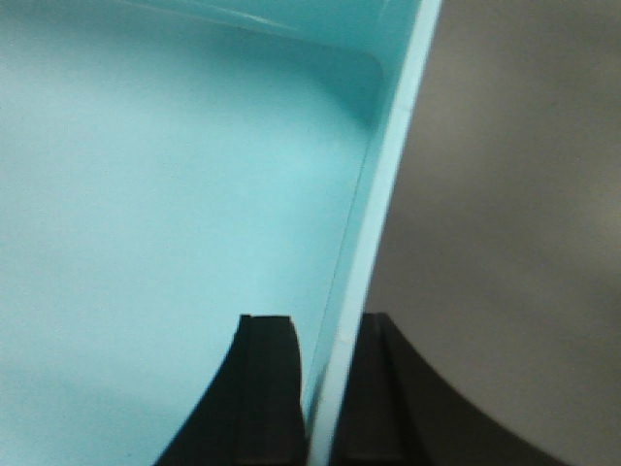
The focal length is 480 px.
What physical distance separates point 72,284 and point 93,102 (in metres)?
0.076

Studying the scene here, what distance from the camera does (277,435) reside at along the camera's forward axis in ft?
0.240

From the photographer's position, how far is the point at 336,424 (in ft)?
0.243

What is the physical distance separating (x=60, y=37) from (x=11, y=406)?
0.153m

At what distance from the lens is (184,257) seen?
0.198m

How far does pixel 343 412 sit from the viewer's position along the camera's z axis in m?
0.077

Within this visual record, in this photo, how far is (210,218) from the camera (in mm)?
198

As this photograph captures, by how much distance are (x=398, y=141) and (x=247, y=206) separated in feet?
0.300

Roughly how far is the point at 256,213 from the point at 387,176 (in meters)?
0.087

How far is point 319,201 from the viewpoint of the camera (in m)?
0.202

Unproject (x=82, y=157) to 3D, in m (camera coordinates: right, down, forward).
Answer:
(-0.095, -0.024, 0.201)

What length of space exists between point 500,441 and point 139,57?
0.194 m

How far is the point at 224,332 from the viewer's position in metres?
0.202

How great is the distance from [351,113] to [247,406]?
0.149 meters

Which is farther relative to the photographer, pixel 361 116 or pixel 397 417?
pixel 361 116

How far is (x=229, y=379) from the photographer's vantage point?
0.088 meters

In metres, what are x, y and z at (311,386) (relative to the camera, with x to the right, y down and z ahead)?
(0.000, 0.040, 0.113)

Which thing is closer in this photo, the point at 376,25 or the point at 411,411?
the point at 411,411

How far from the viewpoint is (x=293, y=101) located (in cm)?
20.3

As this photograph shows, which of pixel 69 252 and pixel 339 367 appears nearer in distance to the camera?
pixel 339 367

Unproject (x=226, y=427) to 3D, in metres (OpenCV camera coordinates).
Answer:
(-0.013, 0.032, 0.074)
